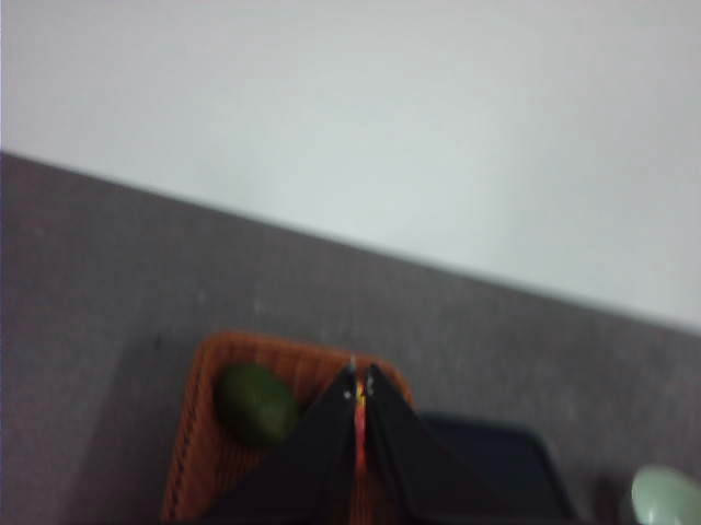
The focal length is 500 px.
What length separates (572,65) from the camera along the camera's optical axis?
649 mm

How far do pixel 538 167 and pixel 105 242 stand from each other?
0.59 metres

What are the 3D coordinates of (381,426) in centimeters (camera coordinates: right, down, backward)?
(0.3, 3.1, -9.4)

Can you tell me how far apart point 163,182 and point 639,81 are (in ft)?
2.15

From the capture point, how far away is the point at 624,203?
2.602ft

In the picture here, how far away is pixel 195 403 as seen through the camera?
0.38m

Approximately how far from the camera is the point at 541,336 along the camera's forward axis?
2.590ft

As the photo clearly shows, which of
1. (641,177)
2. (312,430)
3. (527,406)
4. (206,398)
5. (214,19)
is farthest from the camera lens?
(641,177)

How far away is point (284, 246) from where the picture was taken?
0.71 meters

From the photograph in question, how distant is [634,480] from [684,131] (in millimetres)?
498

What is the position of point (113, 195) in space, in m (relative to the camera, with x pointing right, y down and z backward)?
(-0.328, -0.087, -0.652)

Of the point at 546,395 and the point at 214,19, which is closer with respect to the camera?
the point at 214,19

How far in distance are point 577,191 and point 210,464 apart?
645 millimetres

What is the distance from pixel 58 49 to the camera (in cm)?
57.2

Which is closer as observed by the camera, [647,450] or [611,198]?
[647,450]

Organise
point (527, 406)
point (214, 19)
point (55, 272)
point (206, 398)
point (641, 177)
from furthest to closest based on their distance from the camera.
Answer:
point (641, 177) > point (527, 406) > point (214, 19) > point (55, 272) > point (206, 398)

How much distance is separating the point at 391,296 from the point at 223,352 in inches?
12.67

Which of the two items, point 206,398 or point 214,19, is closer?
point 206,398

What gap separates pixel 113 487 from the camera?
0.37m

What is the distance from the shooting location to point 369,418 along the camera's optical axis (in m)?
0.10

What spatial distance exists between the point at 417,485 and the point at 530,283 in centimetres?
85.4

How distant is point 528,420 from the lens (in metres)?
0.61

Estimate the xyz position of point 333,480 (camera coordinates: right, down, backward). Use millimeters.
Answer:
(-5, 35, -80)
